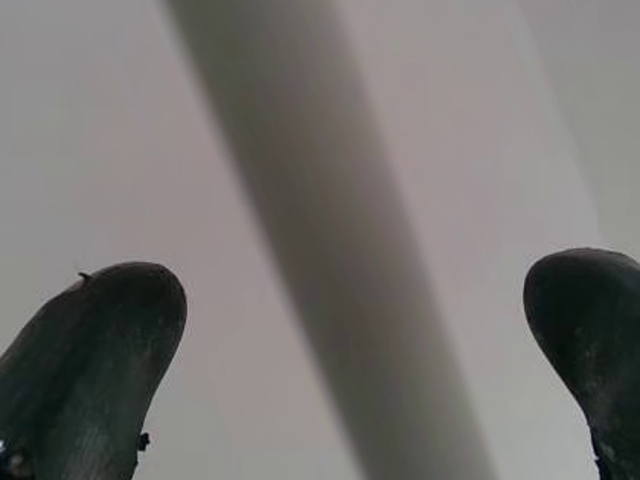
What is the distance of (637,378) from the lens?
0.07m

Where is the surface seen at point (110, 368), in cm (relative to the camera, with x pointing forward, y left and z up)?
(7.1, 2.4, -1.5)

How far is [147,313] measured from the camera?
0.276ft

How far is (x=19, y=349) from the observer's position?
6.9cm

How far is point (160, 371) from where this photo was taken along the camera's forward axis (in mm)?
92

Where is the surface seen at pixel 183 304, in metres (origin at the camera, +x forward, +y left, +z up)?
(0.103, 0.023, -0.011)

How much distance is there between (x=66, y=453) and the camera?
6.4cm

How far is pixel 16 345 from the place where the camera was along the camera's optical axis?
0.07 metres

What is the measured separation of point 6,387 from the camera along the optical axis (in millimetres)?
63

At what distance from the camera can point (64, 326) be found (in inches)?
2.77

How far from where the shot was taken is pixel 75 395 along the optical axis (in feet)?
0.21

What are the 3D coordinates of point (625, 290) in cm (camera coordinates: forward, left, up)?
(8.0, -3.9, -0.6)
